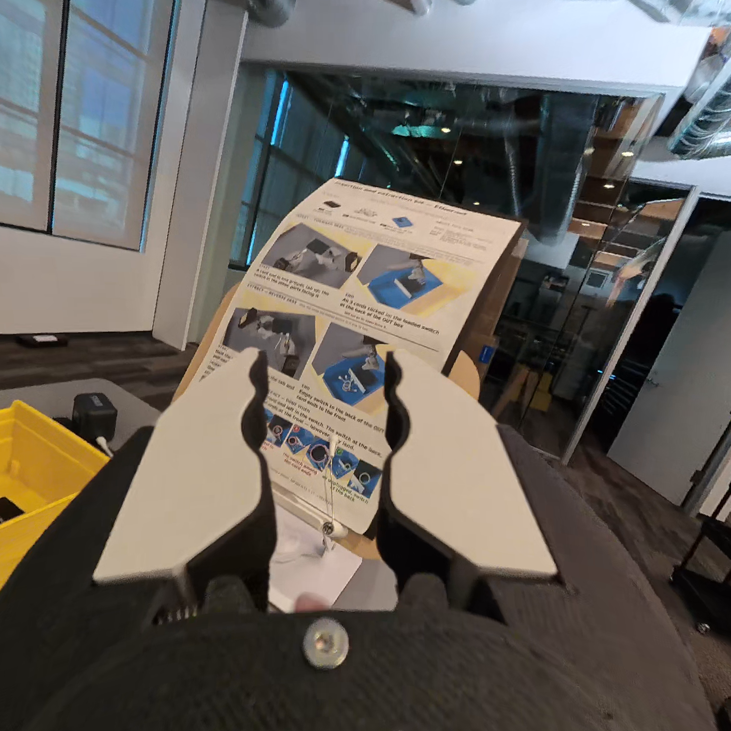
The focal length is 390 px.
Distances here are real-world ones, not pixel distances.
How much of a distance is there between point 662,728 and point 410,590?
31mm

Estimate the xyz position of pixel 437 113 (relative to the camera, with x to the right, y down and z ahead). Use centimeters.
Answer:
(67.2, -251.4, 400.3)

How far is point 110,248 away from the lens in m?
2.898

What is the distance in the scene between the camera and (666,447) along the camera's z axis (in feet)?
12.473

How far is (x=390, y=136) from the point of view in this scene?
4799mm

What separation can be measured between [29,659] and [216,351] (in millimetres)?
466

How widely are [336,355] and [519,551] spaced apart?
1.257ft

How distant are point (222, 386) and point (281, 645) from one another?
0.069m

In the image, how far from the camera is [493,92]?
3.150 meters

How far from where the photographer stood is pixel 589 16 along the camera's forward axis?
2.247 metres

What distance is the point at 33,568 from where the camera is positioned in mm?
57

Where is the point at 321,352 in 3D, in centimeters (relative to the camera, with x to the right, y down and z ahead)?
(-5.5, -1.5, 44.8)

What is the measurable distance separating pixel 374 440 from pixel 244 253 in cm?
449.0

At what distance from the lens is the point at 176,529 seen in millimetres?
66

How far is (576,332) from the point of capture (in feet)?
12.949

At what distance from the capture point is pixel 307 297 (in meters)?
0.472

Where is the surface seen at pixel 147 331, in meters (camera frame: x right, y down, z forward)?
(-2.121, -0.329, 3.552)

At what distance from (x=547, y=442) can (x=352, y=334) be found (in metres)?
4.256
